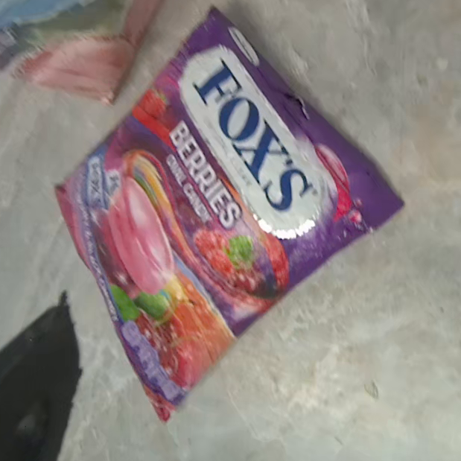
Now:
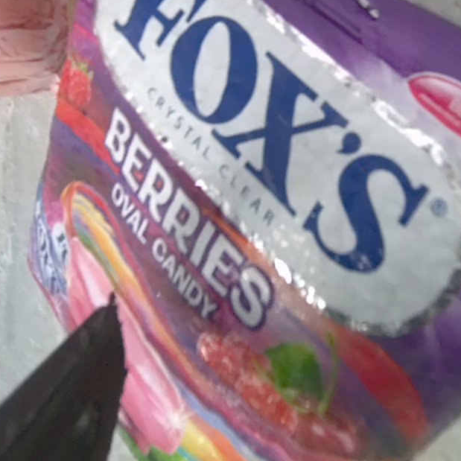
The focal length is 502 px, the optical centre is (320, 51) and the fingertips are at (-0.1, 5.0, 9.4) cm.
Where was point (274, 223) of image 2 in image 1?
[250, 186]
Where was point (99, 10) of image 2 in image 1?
[184, 75]
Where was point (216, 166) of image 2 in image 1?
[230, 158]
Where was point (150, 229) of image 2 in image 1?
[187, 179]
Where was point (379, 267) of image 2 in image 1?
[287, 211]
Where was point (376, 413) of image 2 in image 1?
[269, 273]
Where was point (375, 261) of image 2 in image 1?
[286, 208]
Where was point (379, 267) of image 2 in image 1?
[287, 211]
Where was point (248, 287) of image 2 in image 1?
[230, 211]
